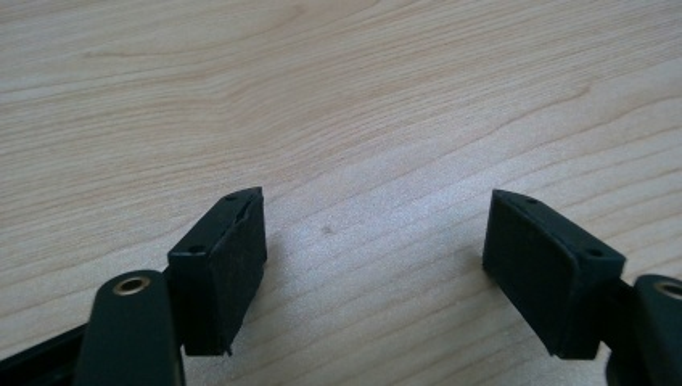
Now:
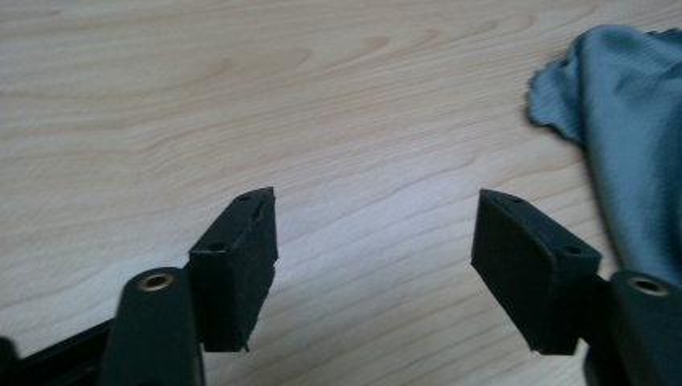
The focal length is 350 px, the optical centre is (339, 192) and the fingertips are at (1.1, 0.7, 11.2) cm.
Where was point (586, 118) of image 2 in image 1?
out of view
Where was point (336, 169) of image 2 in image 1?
[430, 107]
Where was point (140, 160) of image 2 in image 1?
[225, 107]
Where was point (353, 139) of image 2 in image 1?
[444, 75]
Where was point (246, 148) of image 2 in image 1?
[330, 91]
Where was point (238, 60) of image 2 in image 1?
[310, 6]
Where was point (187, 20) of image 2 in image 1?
out of view
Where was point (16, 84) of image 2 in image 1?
[100, 45]
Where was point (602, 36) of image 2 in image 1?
out of view
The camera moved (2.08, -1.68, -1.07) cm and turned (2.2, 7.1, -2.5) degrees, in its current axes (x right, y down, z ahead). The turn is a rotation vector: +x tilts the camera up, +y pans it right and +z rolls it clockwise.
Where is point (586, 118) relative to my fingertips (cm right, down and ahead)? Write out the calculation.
Same point in image 1: out of view, so can't triangulate
Depth ~ 18.1 cm
Right of the camera = (x - centre x) * depth / focal length = (586 - 339) * 18.1 / 350 = 12.8 cm
Down from the camera = (y - centre y) * depth / focal length = (118 - 192) * 18.1 / 350 = -3.8 cm
Offset = (right, down, depth) - fingertips = (12.8, -3.8, 18.1) - (1.1, 0.7, 11.2) = (11.7, -4.5, 6.9) cm
Between the fingers? no
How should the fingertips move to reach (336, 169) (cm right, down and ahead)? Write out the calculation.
Same point in image 1: (430, 107)
Lens distortion: small
With the camera's turn undone = (430, 107) rotated by (-2.2, -7.1, 2.5) degrees = (388, 126)
Disparity in x = 388 - 336 = 52 px
Pixels from centre = 388 - 339 = 49 px
Depth = (focal length * move right - pixels from centre * move ahead) / disparity = (350 * 2.08 - 49 * (-1.07)) / 52 = (728 - (-52.43)) / 52 = 780.43 / 52 = 15.0 cm
Right of the camera = (x - centre x) * depth / focal length = (336 - 339) * 15.0 / 350 = -0.1 cm
Down from the camera = (y - centre y) * depth / focal length = (169 - 192) * 15.0 / 350 = -1.0 cm
Offset = (right, down, depth) - fingertips = (-0.1, -1.0, 15.0) - (1.1, 0.7, 11.2) = (-1.2, -1.7, 3.8) cm
Between the fingers? no
